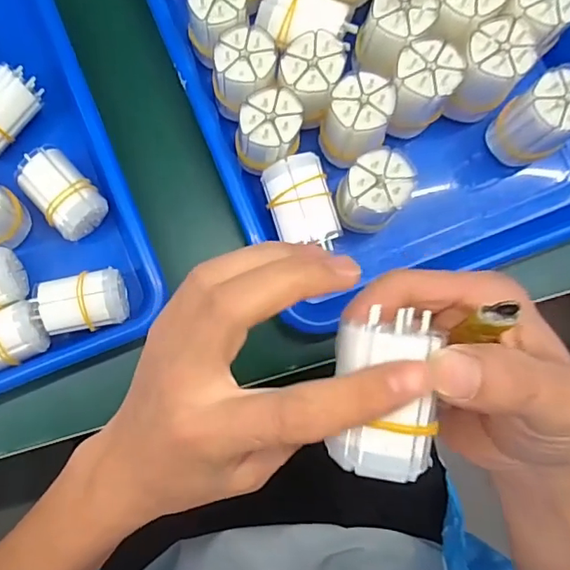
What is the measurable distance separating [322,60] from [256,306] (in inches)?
8.11

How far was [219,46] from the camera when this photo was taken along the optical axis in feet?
1.09

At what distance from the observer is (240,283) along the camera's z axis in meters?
0.19

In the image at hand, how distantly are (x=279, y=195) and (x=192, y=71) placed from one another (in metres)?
0.11

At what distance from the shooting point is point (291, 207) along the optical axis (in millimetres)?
349

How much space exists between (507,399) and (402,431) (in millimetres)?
37

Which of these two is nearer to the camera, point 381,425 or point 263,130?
point 381,425

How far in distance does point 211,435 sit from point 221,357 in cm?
3.1

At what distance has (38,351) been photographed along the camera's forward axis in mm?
334

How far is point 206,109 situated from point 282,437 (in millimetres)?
252

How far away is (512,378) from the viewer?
20.4cm

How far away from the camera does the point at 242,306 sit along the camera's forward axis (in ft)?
0.62

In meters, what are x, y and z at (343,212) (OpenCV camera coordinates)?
(0.033, -0.047, 0.368)

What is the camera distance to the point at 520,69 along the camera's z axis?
1.145ft

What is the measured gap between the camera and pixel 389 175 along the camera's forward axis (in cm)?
33.3

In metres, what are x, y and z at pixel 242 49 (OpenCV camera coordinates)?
(-0.031, -0.145, 0.334)

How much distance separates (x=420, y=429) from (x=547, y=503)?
123mm

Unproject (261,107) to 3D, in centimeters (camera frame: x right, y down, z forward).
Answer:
(-1.9, -10.8, 33.1)

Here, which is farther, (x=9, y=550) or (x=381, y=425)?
(x=9, y=550)

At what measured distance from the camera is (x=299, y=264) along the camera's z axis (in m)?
0.20
